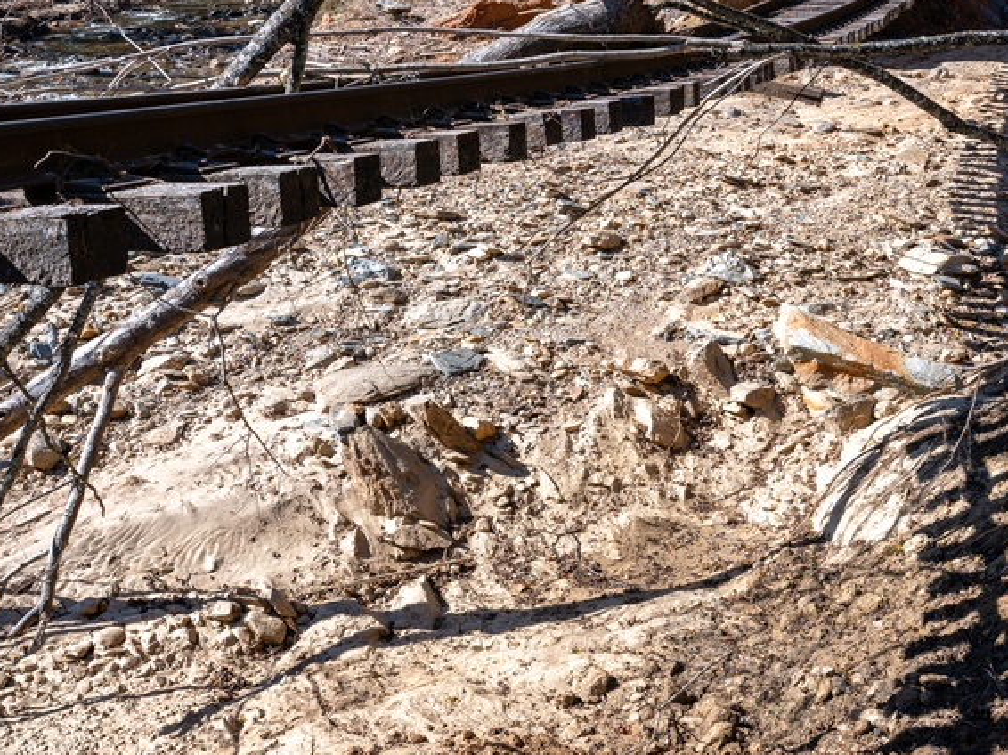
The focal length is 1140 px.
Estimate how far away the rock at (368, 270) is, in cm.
662.5
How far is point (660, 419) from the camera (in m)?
5.375
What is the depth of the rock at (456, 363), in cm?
572.3
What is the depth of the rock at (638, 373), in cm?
568.2
